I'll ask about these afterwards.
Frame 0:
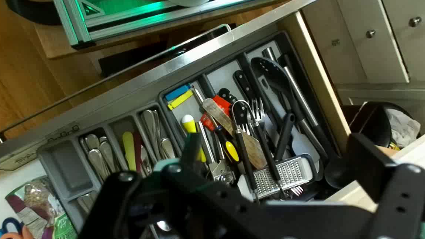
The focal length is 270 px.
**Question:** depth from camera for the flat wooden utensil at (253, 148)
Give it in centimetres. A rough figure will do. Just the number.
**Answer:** 61

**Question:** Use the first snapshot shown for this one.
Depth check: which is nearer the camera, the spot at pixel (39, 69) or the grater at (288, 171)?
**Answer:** grater at (288, 171)

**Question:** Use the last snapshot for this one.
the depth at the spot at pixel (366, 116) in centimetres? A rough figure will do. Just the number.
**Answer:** 104

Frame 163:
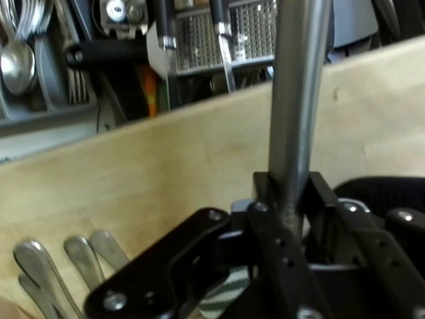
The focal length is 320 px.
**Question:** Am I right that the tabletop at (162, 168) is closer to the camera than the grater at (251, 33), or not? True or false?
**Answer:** true

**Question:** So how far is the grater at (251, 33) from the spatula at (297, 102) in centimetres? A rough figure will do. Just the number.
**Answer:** 20

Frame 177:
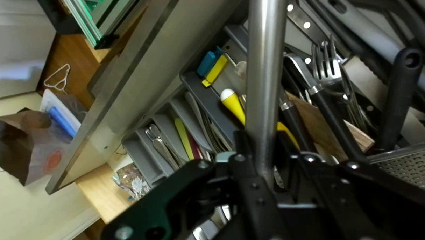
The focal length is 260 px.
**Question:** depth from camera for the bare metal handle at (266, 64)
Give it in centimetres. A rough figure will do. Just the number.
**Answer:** 14

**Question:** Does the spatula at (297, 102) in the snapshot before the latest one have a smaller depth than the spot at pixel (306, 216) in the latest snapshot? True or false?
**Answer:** false

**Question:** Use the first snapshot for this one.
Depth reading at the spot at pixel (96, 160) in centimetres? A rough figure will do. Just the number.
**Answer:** 58

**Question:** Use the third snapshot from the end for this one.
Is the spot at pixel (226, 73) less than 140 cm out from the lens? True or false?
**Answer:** true

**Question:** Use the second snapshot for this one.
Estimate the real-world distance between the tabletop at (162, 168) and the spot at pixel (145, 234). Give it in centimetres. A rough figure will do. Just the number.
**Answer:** 6

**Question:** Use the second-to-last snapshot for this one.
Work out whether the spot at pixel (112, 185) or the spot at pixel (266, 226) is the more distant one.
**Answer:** spot at pixel (112, 185)

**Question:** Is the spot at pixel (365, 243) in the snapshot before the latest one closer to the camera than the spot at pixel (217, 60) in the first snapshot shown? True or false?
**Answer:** true

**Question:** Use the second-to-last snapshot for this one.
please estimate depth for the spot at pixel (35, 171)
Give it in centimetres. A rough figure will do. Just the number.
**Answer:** 25

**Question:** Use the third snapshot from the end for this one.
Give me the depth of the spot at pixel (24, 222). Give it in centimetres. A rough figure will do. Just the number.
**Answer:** 56

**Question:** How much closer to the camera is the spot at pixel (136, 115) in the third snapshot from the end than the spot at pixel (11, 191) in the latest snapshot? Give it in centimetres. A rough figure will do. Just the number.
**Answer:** 91

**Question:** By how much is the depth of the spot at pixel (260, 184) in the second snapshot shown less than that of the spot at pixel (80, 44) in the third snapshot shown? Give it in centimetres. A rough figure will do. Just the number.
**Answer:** 158

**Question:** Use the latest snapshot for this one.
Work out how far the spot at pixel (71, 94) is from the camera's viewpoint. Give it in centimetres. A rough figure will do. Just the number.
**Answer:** 197

